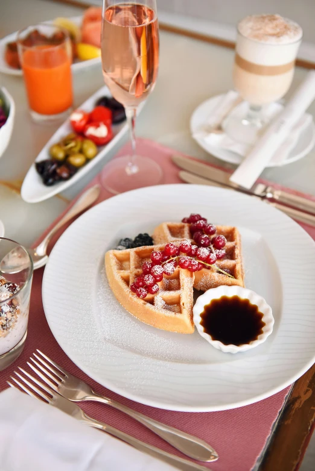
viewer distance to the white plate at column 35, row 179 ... 72.4 cm
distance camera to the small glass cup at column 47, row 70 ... 78.6 cm
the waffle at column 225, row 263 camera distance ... 62.6 cm
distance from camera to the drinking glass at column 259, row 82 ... 75.9 cm
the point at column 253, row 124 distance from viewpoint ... 81.1 cm
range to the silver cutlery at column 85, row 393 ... 55.4 cm
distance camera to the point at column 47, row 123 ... 82.7 cm
